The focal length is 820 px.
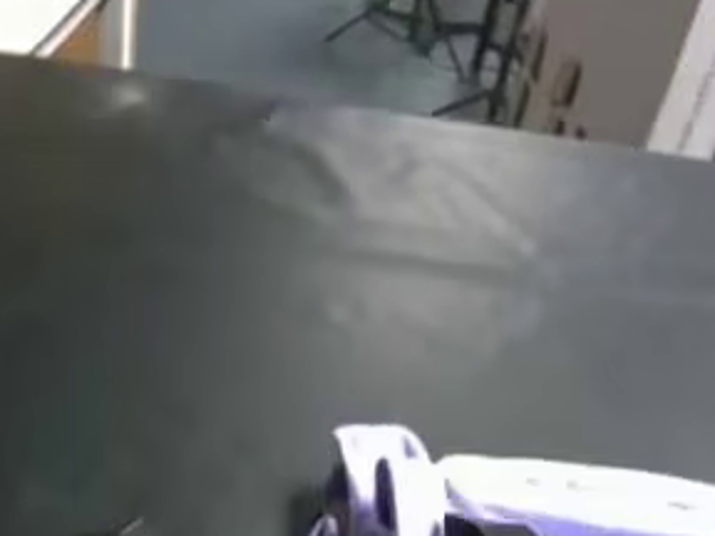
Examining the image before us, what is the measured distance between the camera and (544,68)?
5.931 feet

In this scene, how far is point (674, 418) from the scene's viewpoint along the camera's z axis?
345mm

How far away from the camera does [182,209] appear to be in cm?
41.3

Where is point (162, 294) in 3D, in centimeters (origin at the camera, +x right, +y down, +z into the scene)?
(-8.5, 1.1, 35.0)

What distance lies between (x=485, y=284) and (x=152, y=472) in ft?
0.66

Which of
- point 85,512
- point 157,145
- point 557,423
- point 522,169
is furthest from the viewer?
point 522,169

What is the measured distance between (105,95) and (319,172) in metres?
0.15

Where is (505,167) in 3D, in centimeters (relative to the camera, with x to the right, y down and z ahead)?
(8.9, -6.0, 52.6)

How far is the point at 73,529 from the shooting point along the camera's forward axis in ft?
0.77

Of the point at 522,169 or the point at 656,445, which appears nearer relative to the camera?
the point at 656,445

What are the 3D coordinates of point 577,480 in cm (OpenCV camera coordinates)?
(7.3, 7.1, 27.7)

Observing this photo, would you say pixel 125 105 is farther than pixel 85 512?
Yes

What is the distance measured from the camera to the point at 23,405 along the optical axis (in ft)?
0.91

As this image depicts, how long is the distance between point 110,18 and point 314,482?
0.91 m

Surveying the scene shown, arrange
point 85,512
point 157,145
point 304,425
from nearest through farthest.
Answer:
point 85,512 → point 304,425 → point 157,145

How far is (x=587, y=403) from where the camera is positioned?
342 millimetres

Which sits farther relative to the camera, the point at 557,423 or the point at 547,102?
the point at 547,102

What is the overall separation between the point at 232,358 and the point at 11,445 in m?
0.09

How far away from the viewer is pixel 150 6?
10.874ft

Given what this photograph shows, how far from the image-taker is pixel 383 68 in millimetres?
3097

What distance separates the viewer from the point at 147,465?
264 mm

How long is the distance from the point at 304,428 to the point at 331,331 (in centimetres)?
6.4

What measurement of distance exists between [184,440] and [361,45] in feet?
10.30
